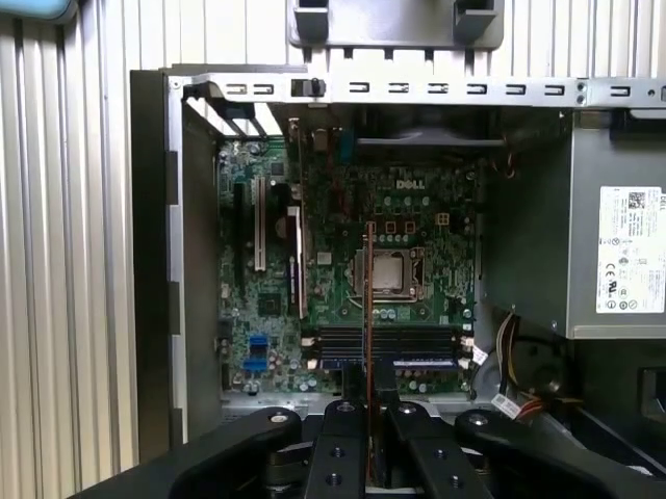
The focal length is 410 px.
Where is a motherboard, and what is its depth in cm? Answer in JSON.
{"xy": [297, 205], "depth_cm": 33.3}
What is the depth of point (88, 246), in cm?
40.6
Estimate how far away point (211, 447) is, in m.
0.092
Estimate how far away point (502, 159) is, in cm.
33.8
